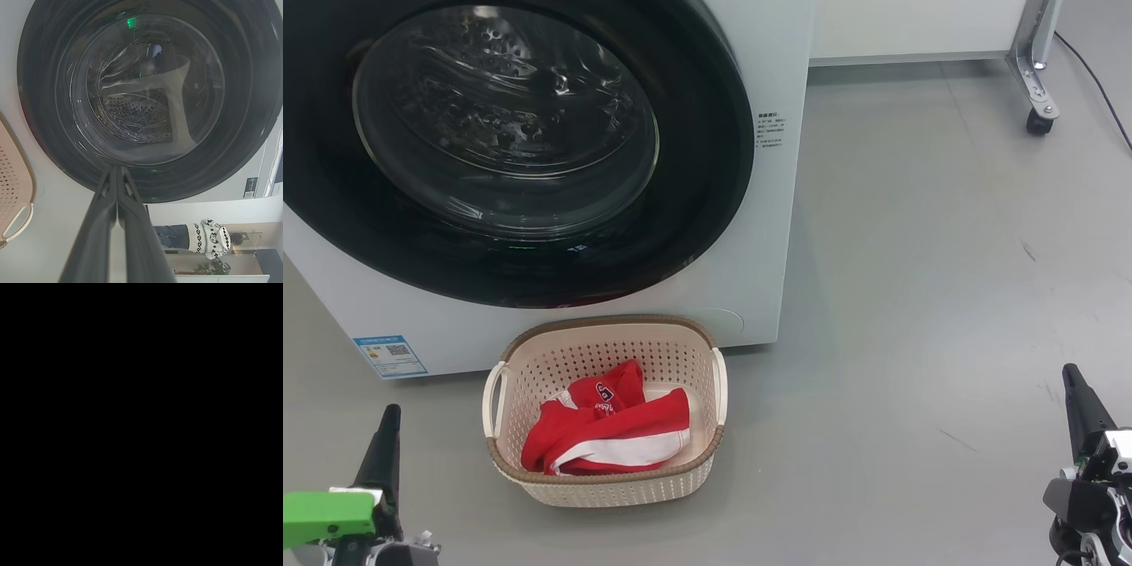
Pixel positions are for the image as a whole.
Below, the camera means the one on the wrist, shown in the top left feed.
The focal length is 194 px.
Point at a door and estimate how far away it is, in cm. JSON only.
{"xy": [50, 130], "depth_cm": 37.8}
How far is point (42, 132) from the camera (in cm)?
37.9
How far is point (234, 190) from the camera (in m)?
0.436
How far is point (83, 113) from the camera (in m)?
0.409
